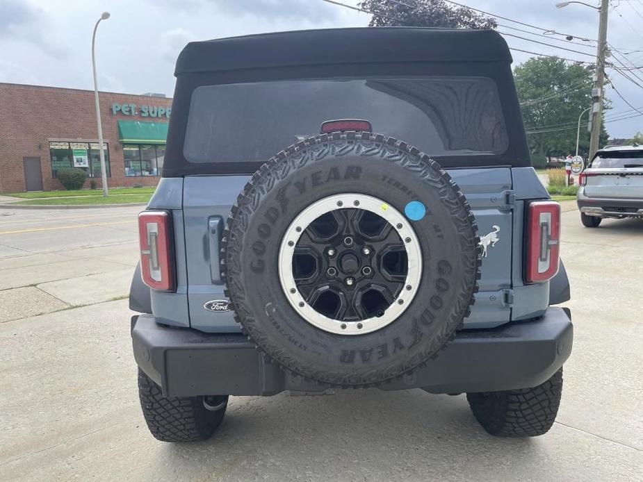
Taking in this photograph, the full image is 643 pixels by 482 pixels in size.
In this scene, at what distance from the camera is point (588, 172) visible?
33.1ft

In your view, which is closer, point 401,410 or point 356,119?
point 356,119

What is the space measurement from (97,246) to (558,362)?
922cm

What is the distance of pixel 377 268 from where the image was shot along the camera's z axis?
1.97 meters

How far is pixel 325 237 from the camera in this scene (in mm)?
1991

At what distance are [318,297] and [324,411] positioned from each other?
1.41 meters

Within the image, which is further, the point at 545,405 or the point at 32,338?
the point at 32,338

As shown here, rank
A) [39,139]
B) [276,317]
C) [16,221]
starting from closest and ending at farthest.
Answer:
[276,317], [16,221], [39,139]

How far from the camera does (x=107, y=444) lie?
2836mm

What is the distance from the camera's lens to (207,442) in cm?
281

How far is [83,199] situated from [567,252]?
2031 cm

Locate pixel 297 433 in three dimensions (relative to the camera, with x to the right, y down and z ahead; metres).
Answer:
(-0.13, 1.08, 2.89)

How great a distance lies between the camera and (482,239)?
7.41 ft

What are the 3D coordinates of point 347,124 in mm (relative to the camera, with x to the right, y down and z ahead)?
(118, -532, 2361)

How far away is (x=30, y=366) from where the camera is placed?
3.98 meters

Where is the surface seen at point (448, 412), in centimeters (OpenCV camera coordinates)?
(76, 103, 311)

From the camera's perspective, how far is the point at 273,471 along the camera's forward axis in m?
2.53

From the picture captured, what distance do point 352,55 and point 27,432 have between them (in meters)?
2.77

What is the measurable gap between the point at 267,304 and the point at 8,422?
223 centimetres

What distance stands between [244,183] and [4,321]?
4114mm

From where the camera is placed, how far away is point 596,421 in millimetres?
2969

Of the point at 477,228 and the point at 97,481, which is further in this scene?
the point at 97,481

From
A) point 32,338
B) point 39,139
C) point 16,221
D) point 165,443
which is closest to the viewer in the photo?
point 165,443
